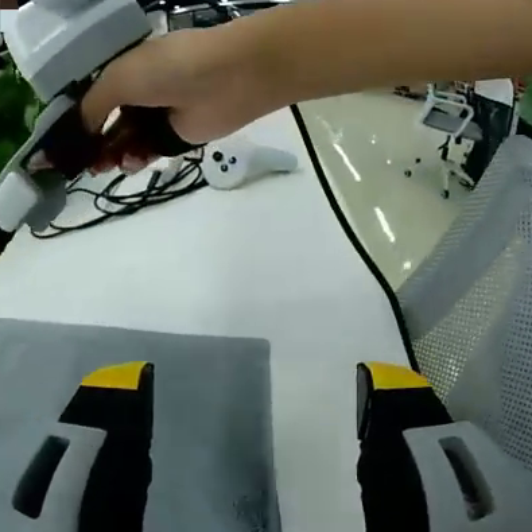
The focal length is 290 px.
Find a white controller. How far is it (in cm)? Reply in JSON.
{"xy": [229, 164], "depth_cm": 37.3}
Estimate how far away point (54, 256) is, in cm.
28.7
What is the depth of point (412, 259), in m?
1.464
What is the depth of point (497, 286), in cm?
15.2
